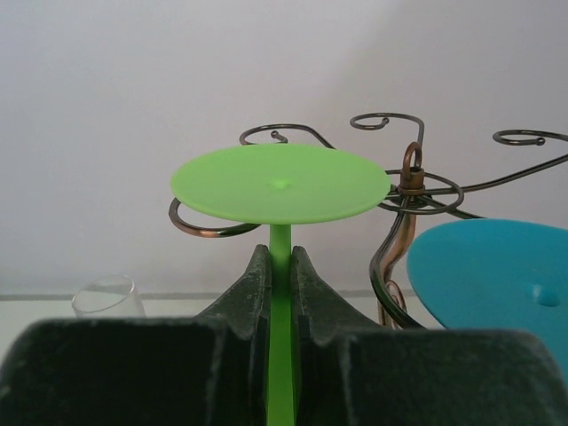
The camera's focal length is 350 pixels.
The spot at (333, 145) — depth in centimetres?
51.4cm
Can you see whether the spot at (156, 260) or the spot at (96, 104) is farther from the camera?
the spot at (156, 260)
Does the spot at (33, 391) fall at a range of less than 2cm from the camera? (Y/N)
N
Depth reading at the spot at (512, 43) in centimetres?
43.5cm
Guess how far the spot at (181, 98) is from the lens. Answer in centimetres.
49.6cm
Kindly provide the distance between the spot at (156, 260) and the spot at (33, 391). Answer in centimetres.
64.6cm
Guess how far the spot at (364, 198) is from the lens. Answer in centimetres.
10.2cm
